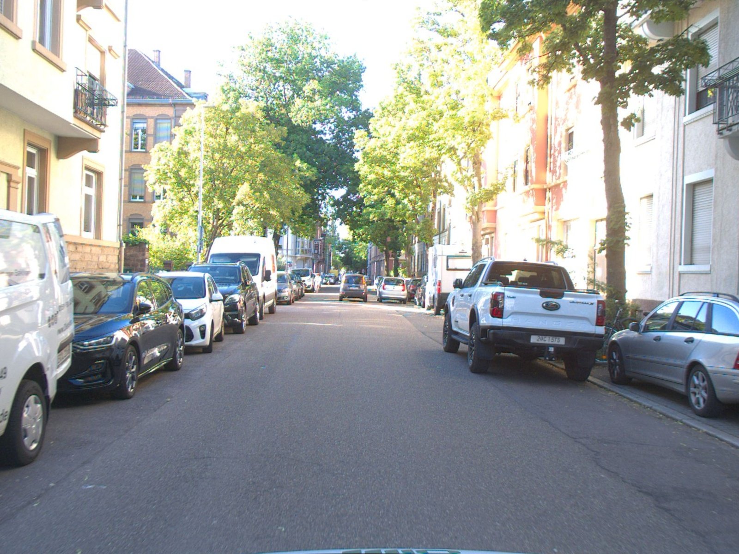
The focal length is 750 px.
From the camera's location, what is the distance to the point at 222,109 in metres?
39.9

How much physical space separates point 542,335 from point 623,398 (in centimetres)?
150

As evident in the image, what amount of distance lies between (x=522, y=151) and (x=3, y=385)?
94.1ft

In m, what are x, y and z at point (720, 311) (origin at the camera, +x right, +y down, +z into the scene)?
(4.25, 0.40, 9.08)

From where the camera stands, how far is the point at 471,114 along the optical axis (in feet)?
83.2

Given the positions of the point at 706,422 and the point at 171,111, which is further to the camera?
the point at 171,111

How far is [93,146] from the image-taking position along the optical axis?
17811 millimetres

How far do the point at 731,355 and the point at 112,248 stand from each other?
18.0 metres

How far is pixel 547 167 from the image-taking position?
2958cm

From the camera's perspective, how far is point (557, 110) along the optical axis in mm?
28765

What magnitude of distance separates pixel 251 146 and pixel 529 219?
18315mm

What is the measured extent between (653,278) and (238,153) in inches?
1012

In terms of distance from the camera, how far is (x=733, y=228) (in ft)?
50.9

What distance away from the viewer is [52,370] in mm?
6370

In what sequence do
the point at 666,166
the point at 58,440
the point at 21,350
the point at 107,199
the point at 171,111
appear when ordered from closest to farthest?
1. the point at 21,350
2. the point at 58,440
3. the point at 666,166
4. the point at 107,199
5. the point at 171,111

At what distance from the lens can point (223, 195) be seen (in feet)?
130

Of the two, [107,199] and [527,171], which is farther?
[527,171]

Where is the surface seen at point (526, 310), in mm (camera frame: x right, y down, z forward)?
(2368, 490, 11251)

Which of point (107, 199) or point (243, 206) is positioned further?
point (243, 206)

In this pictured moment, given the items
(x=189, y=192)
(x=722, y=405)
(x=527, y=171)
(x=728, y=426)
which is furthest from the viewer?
(x=189, y=192)

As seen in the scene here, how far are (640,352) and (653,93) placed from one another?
18.2 feet

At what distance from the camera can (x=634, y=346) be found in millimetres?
11235

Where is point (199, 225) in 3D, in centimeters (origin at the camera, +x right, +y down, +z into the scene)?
(-950, -276, 4147)
